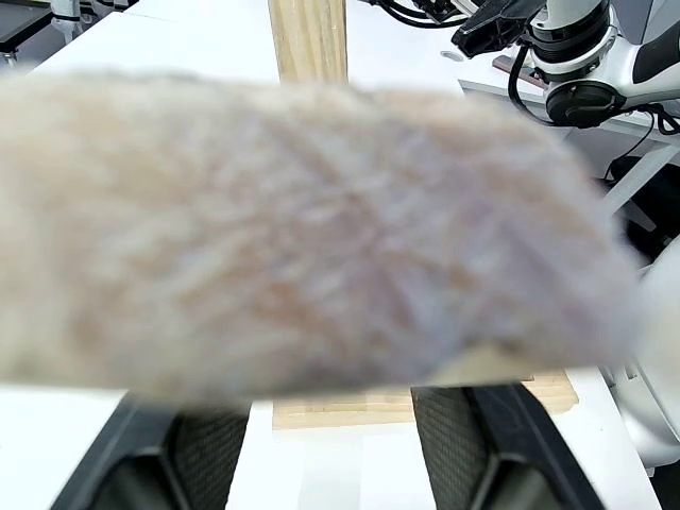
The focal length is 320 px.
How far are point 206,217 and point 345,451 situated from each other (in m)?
0.197

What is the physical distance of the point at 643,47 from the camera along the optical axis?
11.81 inches

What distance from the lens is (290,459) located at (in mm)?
205

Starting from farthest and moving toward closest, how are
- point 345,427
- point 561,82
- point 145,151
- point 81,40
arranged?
point 81,40 → point 561,82 → point 345,427 → point 145,151

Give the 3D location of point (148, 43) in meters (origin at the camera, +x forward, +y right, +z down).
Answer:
(0.497, -0.296, -0.364)

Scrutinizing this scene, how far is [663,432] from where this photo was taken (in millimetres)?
258

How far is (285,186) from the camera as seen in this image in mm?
74

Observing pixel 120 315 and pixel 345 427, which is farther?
pixel 345 427

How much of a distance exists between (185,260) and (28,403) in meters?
0.224

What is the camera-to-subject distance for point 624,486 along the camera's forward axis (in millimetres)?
242

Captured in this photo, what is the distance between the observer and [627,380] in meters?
0.282

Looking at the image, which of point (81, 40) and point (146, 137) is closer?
point (146, 137)

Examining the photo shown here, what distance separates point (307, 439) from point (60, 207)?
195mm

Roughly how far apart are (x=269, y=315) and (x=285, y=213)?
0.082 feet

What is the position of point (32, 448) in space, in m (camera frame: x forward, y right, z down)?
(0.181, -0.177, 0.098)

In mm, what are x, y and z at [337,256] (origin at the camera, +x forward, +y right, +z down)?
(64, -1, -4)

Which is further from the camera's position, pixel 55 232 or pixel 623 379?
pixel 623 379

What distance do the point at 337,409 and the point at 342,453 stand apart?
0.088 ft

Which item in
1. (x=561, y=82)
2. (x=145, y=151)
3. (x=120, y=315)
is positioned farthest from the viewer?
(x=561, y=82)

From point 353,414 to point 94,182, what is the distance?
0.680ft

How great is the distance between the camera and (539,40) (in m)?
0.281

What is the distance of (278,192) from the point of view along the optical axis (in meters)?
0.073

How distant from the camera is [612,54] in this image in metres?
0.294
